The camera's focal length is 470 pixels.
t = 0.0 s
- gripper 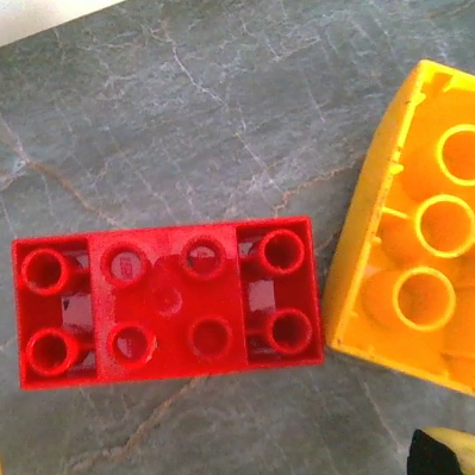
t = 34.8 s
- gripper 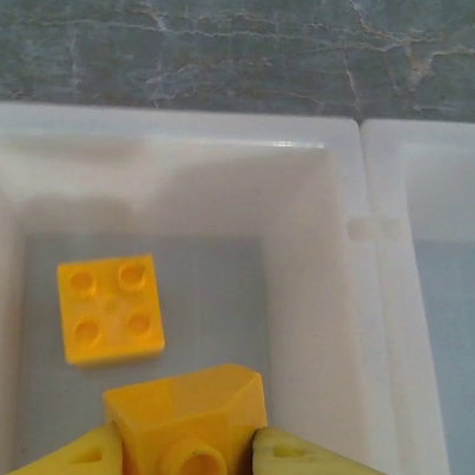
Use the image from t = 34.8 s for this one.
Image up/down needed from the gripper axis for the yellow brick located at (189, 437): Up
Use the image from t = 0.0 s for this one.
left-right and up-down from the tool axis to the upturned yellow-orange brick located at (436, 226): Right: 2 inches and up: 2 inches
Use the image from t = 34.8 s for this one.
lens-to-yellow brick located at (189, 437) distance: 3 inches
